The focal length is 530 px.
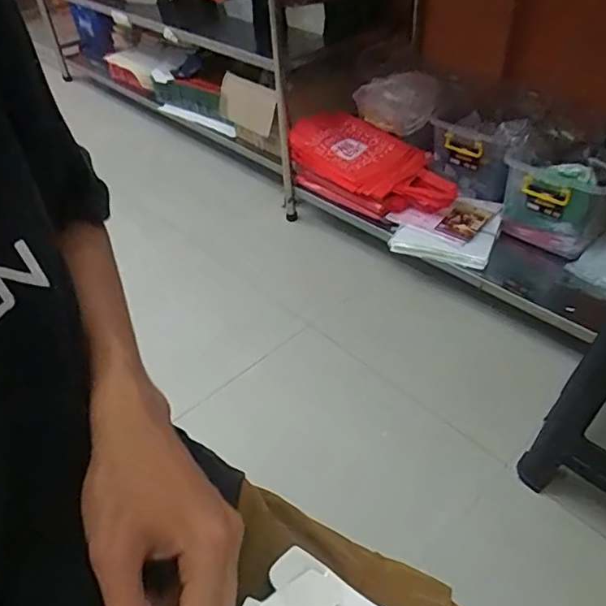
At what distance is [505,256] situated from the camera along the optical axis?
1.51 metres

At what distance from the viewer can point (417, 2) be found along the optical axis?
76.57 inches

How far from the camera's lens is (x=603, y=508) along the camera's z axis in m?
1.02

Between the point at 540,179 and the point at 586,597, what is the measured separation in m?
0.90

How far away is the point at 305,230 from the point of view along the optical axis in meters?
1.84

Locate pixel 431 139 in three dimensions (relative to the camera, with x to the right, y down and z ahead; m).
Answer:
(0.385, -0.490, 1.586)

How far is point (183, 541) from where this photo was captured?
0.28 meters

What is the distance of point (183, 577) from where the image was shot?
27.7 cm

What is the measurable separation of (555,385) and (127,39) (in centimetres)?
237.3

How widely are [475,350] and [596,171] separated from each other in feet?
1.71

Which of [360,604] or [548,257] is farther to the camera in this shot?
[548,257]

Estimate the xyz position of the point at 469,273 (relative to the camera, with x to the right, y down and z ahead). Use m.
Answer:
(0.433, -0.077, 1.380)

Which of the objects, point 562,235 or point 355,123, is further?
point 355,123

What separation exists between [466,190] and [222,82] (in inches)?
40.56

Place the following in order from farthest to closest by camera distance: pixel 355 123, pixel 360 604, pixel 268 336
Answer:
pixel 355 123 → pixel 268 336 → pixel 360 604

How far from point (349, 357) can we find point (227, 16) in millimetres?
1615

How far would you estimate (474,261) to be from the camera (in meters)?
1.37

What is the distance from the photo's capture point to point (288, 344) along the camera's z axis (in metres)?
1.53

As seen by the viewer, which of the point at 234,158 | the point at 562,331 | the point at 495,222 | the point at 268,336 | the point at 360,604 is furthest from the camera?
the point at 234,158

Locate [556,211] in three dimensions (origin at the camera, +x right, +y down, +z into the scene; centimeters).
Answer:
(61.6, -22.3, 129.7)

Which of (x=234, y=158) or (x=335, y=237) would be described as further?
(x=234, y=158)

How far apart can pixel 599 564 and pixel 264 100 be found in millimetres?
1620

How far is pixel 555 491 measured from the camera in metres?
1.08
